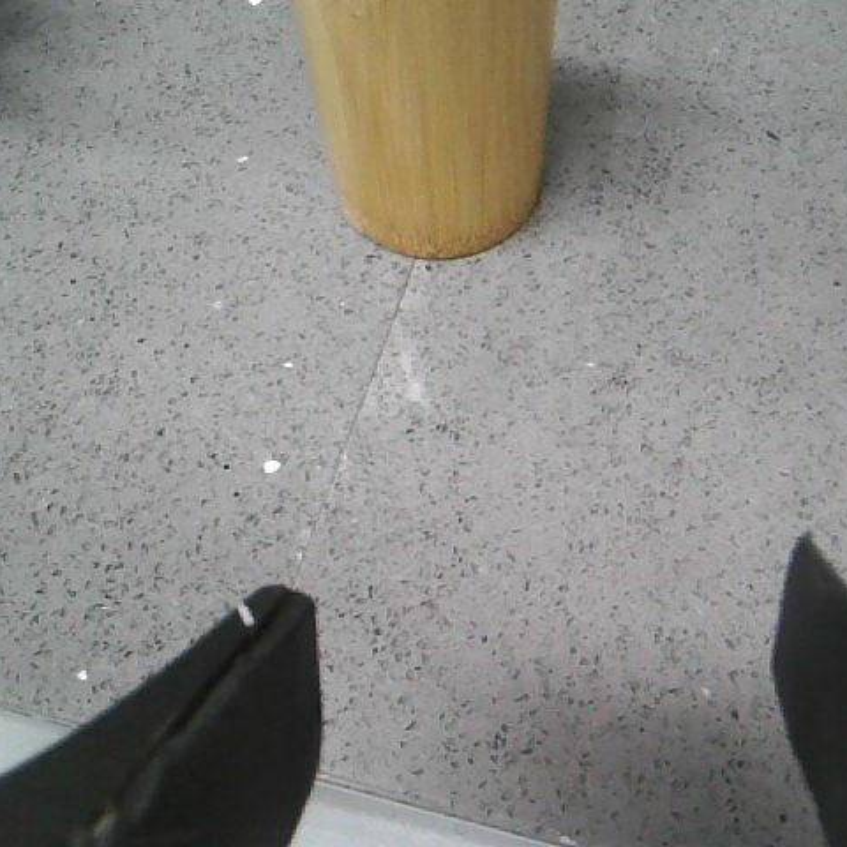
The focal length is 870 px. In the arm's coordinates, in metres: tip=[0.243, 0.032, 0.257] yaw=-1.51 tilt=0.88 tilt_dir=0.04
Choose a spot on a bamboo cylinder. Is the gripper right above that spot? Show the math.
Bamboo cylinder: at (431, 87)
Spot straight below the gripper: (538, 777)
Error right in the image ≈ -0.029 m
Error up in the image ≈ 0.176 m
Image right, in the arm's axes = (cos(yaw), sin(yaw)) = (cos(-1.51), sin(-1.51)) = (0.061, -0.998)
Image up, in the arm's axes = (-sin(yaw), cos(yaw)) = (0.998, 0.061)
Move = error right * image right + error up * image up = -0.029 * (0.061, -0.998) + 0.176 * (0.998, 0.061) = (0.174, 0.040) m
Goal = tip + move = (0.243, 0.032) + (0.174, 0.040) = (0.417, 0.072) m
Length of the move = sqrt(0.174^2 + 0.040^2) = 0.179 m
Lined up (within 0.02 m)? 0.179 >= 0.02, so no
